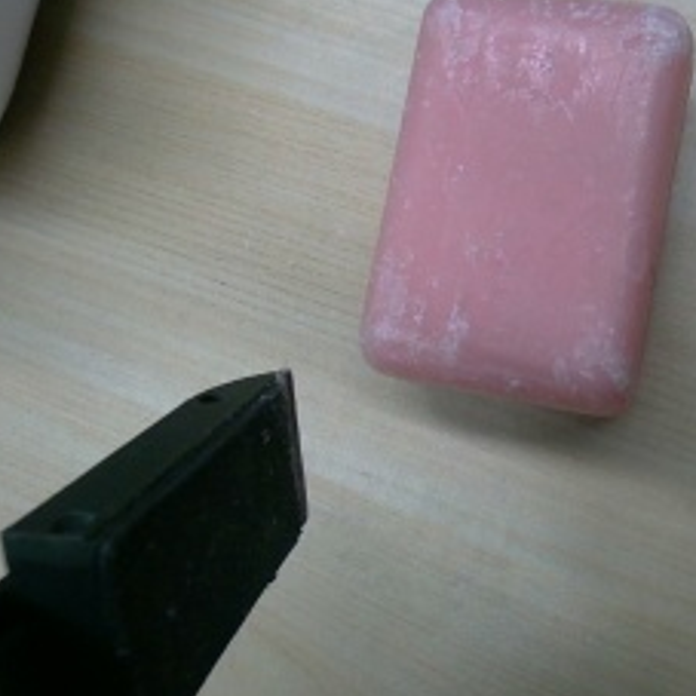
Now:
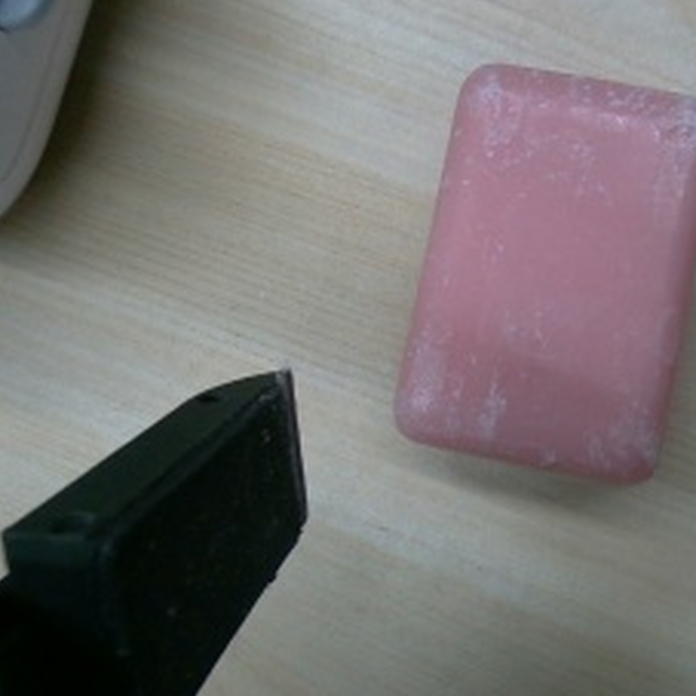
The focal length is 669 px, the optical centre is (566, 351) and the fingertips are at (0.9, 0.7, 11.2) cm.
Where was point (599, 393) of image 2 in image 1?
[563, 313]
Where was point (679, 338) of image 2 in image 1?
[649, 257]
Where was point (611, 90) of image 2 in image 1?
[573, 2]
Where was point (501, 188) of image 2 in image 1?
[461, 108]
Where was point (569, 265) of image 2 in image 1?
[531, 182]
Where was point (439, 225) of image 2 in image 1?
[402, 148]
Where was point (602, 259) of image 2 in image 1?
[565, 174]
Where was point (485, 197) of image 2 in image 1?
[446, 118]
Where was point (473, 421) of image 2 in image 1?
[435, 346]
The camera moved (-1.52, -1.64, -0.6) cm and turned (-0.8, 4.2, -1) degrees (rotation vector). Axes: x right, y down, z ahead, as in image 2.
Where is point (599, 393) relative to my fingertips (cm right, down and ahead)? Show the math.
Match in image 1: (563, 313)
Lens distortion: small
With the camera's turn undone = (563, 313) rotated by (0.8, -4.2, 1) degrees = (515, 303)
Parallax in y = 303 - 393 = -90 px
Pixels from centre = 303 - 351 = -48 px
Depth = (focal length * move down - pixels from centre * move ahead) / parallax = (669 * (-1.64) - (-48) * (-0.6)) / (-90) = (-1097.16 - 28.8) / (-90) = -1125.96 / (-90) = 12.5 cm
Right of the camera = (x - centre x) * depth / focal length = (599 - 566) * 12.5 / 669 = 0.6 cm
Down from the camera = (y - centre y) * depth / focal length = (393 - 351) * 12.5 / 669 = 0.8 cm
From the fingertips = (right, down, depth) - fingertips = (0.6, 0.8, 12.5) - (0.9, 0.7, 11.2) = (-0.3, 0.1, 1.3) cm
Between the fingers? maybe
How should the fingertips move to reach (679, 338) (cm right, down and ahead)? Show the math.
Match in image 1: (649, 257)
Lens distortion: small
With the camera's turn undone = (649, 257) rotated by (0.8, -4.2, 1) degrees = (601, 249)
Parallax in y = 249 - 338 = -89 px
Pixels from centre = 249 - 351 = -102 px
Depth = (focal length * move down - pixels from centre * move ahead) / parallax = (669 * (-1.64) - (-102) * (-0.6)) / (-89) = (-1097.16 - 61.2) / (-89) = -1158.36 / (-89) = 13.0 cm
Right of the camera = (x - centre x) * depth / focal length = (679 - 566) * 13.0 / 669 = 2.2 cm
Down from the camera = (y - centre y) * depth / focal length = (338 - 351) * 13.0 / 669 = -0.3 cm
From the fingertips = (right, down, depth) - fingertips = (2.2, -0.3, 13.0) - (0.9, 0.7, 11.2) = (1.3, -1.0, 1.8) cm
Between the fingers? no
